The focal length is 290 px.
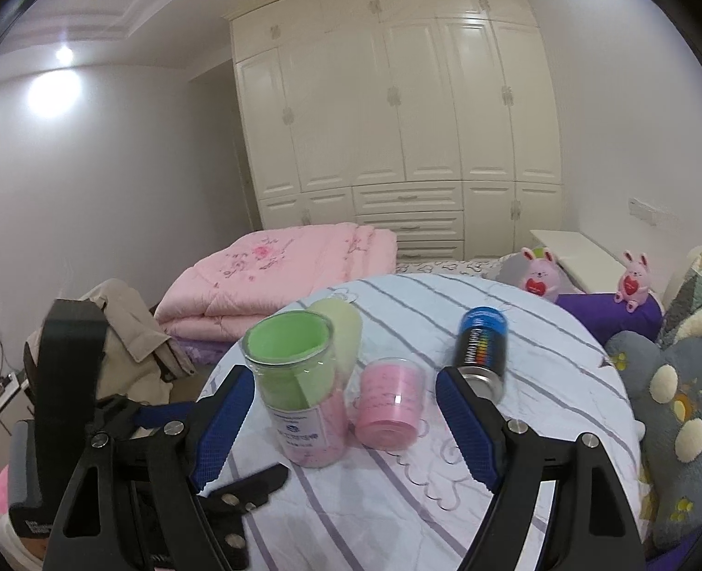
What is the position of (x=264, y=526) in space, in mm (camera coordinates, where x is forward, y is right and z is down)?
(161, -69, 194)

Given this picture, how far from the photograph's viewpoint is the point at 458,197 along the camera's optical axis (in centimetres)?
181.6

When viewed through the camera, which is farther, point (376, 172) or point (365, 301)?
point (376, 172)

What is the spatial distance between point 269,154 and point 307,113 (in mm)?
440

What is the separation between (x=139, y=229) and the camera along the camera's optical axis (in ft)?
6.67

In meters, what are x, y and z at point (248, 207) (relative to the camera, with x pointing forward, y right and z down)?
(3.540, -1.363, -1.051)

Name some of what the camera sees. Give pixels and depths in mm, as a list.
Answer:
- small pink cup [388, 404]: 218 mm

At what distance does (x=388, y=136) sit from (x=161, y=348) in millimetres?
1792

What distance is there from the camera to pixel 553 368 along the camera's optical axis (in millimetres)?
268

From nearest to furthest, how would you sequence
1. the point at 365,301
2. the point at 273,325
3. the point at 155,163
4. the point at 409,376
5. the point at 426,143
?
1. the point at 273,325
2. the point at 409,376
3. the point at 365,301
4. the point at 426,143
5. the point at 155,163

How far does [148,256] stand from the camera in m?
2.15

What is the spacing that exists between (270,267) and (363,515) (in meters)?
1.05

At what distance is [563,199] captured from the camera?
1.55 metres

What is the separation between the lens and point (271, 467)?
0.412 ft

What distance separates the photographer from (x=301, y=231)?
5.163ft

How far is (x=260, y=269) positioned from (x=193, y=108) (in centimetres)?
271.7

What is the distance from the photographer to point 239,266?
114.0 cm

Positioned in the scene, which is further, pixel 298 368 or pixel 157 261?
pixel 157 261
